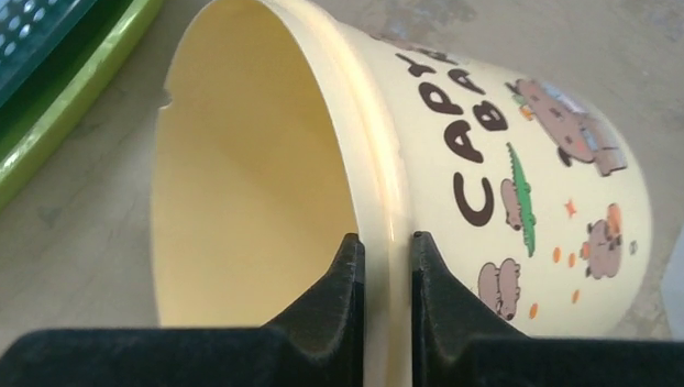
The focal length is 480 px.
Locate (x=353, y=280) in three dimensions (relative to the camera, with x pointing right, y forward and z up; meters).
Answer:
(0.003, 0.103, -0.019)

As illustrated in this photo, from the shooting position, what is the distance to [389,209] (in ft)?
0.455

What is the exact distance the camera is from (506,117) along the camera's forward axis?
183 mm

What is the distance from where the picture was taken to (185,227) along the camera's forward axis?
301 mm

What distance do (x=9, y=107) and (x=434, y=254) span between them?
329 millimetres

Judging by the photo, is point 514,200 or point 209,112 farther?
point 209,112

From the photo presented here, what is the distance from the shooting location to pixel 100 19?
1.167 feet

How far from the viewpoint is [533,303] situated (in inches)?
6.99

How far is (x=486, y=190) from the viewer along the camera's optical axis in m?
0.163

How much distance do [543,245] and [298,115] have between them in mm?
152

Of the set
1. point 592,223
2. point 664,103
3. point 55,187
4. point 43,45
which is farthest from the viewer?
point 664,103

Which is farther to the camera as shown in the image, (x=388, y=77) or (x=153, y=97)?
(x=153, y=97)

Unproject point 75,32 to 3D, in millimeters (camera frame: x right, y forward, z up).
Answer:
(-183, 349, 111)

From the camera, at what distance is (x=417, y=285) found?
0.104m

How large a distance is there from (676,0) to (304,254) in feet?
1.855

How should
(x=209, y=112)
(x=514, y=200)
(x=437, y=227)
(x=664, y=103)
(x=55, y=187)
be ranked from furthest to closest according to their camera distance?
(x=664, y=103)
(x=55, y=187)
(x=209, y=112)
(x=514, y=200)
(x=437, y=227)

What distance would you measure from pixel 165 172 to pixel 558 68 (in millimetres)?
409

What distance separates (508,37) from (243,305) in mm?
385

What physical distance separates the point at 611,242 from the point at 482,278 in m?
0.087

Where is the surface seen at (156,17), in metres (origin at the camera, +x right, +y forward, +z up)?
(-0.159, 0.433, 0.153)

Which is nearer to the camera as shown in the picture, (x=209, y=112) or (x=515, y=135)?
(x=515, y=135)

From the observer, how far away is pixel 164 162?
29.8 cm

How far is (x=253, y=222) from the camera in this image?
0.302 meters
